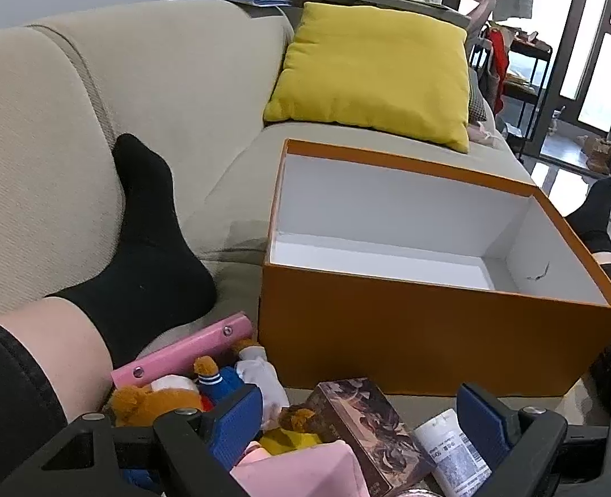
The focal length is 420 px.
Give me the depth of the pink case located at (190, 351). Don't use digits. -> Twenty-six centimetres
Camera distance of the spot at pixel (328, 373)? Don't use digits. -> Thirty-one centimetres
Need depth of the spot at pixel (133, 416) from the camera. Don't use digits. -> Twenty-two centimetres
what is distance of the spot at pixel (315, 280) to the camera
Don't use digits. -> Twenty-six centimetres
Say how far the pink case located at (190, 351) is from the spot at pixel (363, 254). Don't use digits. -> Twenty-seven centimetres
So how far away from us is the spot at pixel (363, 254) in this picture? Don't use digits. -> Forty-eight centimetres
